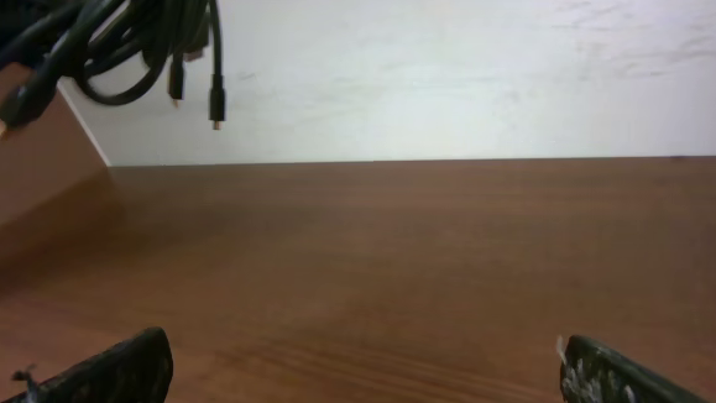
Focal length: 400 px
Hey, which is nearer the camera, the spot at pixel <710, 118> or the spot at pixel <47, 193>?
Should be the spot at pixel <710, 118>.
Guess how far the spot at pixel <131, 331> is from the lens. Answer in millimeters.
Looks like 462 mm.
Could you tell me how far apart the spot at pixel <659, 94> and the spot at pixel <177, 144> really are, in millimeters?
Roughly 880 mm in a straight line.
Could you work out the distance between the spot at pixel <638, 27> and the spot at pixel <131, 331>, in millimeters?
697 mm
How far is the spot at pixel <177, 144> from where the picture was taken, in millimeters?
Somewhere near 897 mm.
